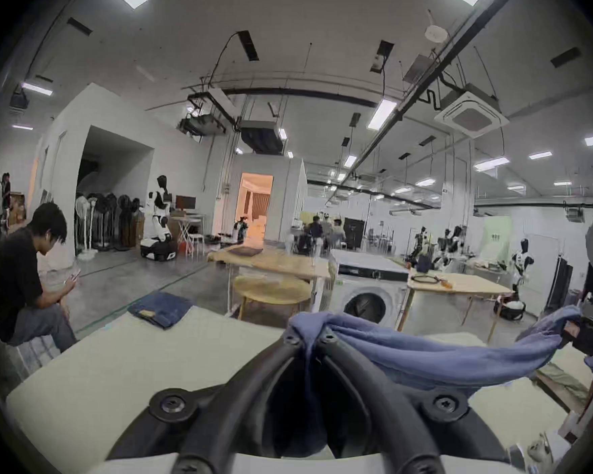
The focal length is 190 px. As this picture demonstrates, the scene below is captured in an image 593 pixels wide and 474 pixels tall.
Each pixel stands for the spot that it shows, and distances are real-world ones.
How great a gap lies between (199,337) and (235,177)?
623.5cm

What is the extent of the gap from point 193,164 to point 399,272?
19.833 ft

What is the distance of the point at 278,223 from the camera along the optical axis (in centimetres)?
631.3

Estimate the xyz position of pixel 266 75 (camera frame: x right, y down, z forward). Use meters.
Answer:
(-0.935, -4.794, 4.360)

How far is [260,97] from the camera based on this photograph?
5746 millimetres

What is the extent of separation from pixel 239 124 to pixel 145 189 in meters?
3.004

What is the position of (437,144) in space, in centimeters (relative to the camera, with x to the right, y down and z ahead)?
(583.2, -396.1, 599.1)

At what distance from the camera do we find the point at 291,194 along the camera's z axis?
20.489ft

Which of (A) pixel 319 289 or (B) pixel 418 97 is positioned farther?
(B) pixel 418 97

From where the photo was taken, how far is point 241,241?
3.610m

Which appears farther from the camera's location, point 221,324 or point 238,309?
point 238,309

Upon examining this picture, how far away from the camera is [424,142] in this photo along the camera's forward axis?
20.695 ft

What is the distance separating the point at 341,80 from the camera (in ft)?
13.762

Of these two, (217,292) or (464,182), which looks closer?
(217,292)

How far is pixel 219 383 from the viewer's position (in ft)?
1.521

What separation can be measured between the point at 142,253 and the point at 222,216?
11.245ft

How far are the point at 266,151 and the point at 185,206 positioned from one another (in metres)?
3.105

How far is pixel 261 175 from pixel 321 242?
4.286 meters

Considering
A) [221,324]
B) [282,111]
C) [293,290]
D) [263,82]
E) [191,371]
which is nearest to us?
[191,371]

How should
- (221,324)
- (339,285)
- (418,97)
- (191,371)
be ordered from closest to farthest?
(191,371) → (221,324) → (339,285) → (418,97)

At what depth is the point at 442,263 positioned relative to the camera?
3.737 meters

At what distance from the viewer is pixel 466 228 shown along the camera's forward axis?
16.018 ft

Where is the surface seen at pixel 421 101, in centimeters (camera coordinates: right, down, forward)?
(223.7, -250.9, 241.2)
